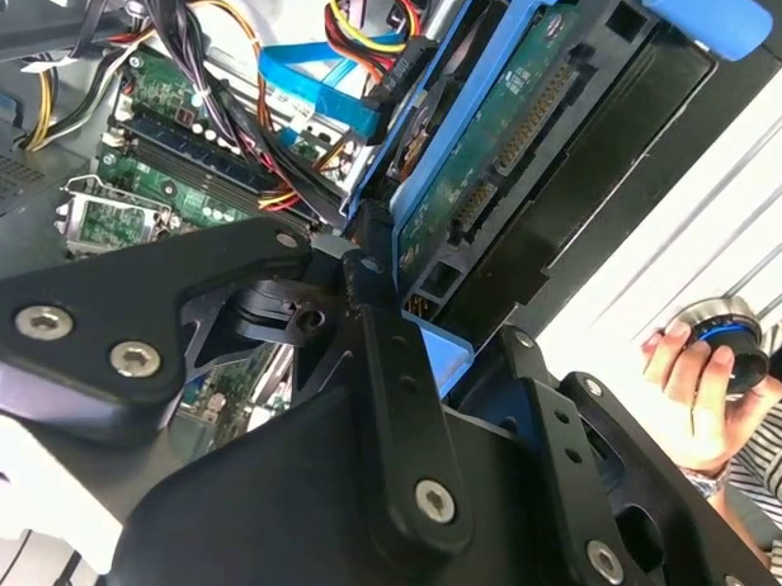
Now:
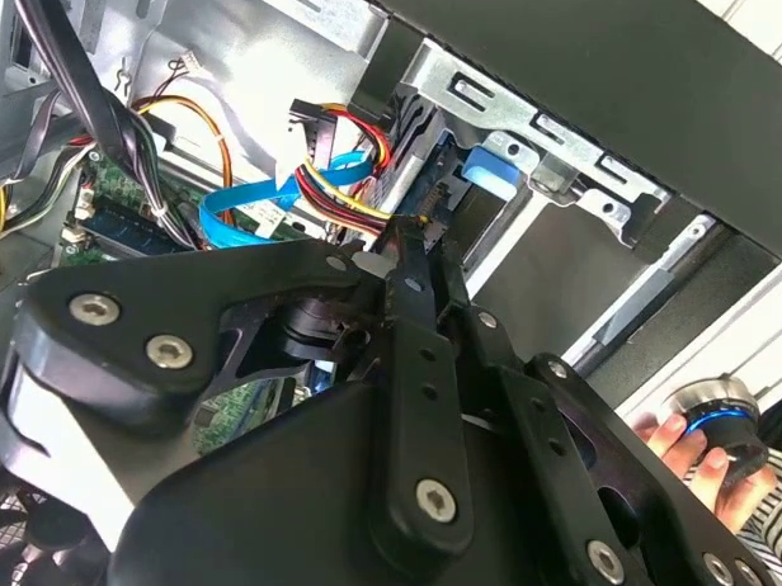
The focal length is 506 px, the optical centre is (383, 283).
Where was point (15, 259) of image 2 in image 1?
[52, 170]
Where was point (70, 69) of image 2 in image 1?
out of view
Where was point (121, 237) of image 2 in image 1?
[159, 138]
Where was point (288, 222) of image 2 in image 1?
[314, 131]
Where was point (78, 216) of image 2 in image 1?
[118, 118]
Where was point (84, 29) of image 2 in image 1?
out of view
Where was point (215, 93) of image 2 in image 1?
[249, 1]
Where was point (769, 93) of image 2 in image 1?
out of view
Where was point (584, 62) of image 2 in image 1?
out of view
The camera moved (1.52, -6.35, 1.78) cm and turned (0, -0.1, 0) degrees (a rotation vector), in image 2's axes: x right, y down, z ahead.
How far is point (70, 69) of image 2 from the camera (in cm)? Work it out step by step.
Match in image 1: out of view, so can't triangulate
Estimated depth ≈ 16.6 cm
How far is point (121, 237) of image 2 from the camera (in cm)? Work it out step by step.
Match in image 1: (159, 138)
Lens distortion: small
With the camera's turn undone = (159, 138) rotated by (0, 0.1, 0) degrees = (160, 138)
Disparity in y = 138 − 237 = -99 px
Pixels from centre = 138 − 283 = -145 px
Depth = (focal length × move down − pixels from centre × move ahead) ÷ disparity = (506 × (-6.35) − (-145) × 1.78) ÷ (-99) = (-3213.1 − (-258.1)) ÷ (-99) = -2955 ÷ (-99) = 29.8 cm
